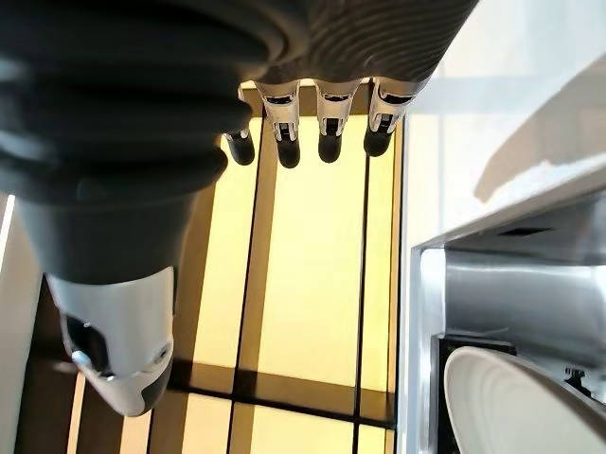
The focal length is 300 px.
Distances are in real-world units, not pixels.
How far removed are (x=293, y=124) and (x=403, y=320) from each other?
1.324ft

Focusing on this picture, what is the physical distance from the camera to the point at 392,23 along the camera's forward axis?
71 millimetres

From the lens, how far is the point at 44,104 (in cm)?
4.8

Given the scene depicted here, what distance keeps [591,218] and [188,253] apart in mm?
650

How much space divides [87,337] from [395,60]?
0.109 meters

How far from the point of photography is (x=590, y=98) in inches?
6.09

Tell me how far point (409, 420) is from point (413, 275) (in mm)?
208

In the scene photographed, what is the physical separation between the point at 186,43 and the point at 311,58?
42mm

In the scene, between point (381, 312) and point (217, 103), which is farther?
point (381, 312)

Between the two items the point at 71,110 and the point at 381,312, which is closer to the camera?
the point at 71,110

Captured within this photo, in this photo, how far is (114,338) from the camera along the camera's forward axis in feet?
0.249

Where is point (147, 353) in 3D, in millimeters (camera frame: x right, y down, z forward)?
(-39, 31, 82)

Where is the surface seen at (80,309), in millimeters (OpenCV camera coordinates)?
(-49, 16, 70)

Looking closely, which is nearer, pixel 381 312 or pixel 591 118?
pixel 591 118

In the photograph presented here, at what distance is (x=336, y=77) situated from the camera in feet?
0.308

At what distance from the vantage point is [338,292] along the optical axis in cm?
61.0

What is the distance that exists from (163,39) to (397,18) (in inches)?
2.11

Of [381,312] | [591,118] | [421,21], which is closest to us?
[421,21]

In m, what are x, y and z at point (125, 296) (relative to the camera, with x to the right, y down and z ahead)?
(-0.039, 0.013, 0.072)

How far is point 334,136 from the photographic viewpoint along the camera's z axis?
163mm

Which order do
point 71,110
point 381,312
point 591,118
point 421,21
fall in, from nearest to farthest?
point 71,110, point 421,21, point 591,118, point 381,312

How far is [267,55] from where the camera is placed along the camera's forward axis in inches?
2.53

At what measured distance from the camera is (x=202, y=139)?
0.066 meters
